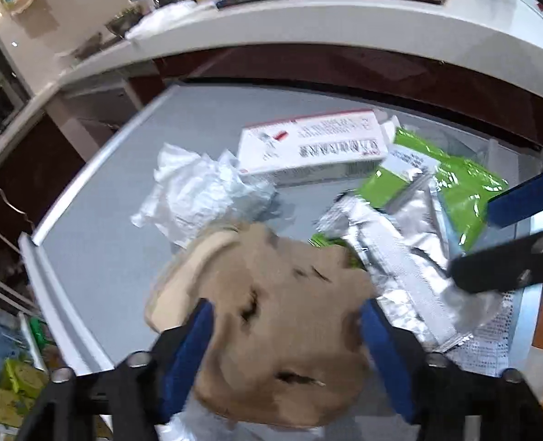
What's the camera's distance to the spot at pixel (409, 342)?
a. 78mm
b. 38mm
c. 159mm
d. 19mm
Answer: a
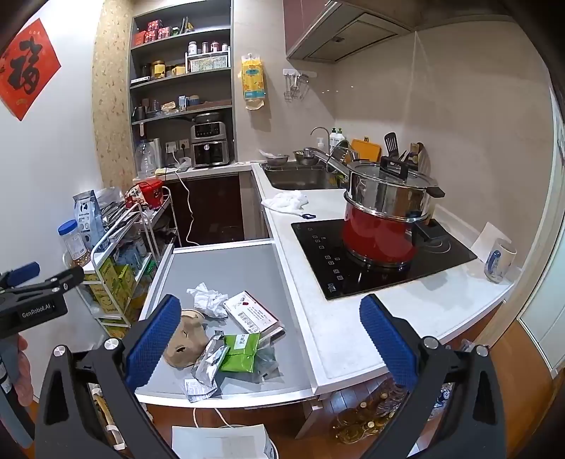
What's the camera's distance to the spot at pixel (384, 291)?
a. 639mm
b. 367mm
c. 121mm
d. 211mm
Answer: b
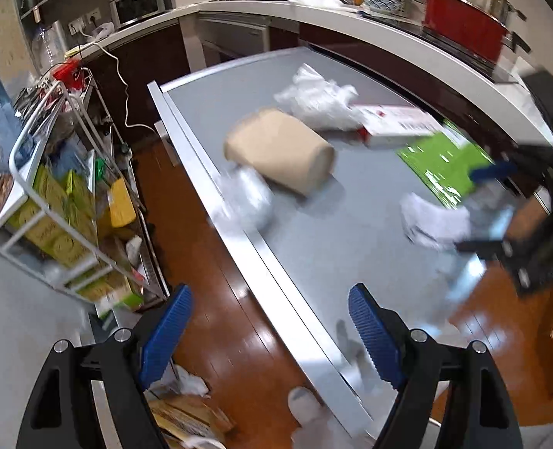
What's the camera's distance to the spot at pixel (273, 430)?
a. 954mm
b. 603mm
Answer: b
